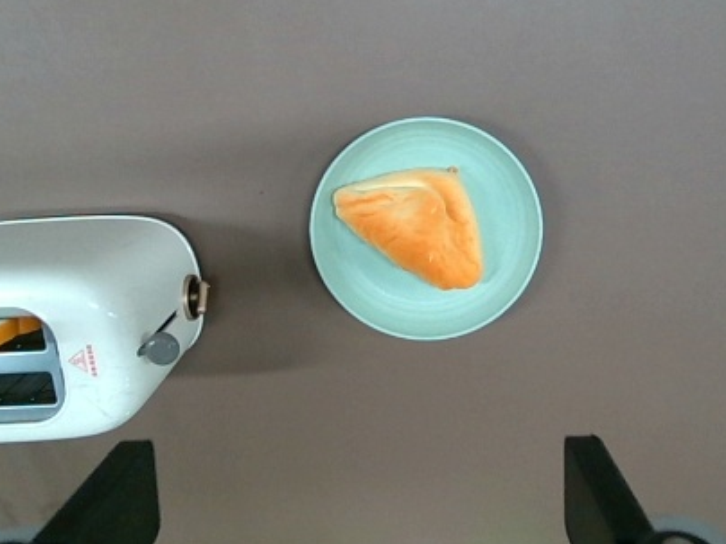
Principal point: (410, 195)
I need the 3D location of the cream-white rounded two-slot toaster in the camera's coordinate frame (x right, y down, z forward). What is it in inches? (-8.3, 2.6, 19.2)
What is the position of the small grey button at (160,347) in inches, measured from the camera along the axes x right, y down, z forward? (-7.0, 4.3, 19.3)
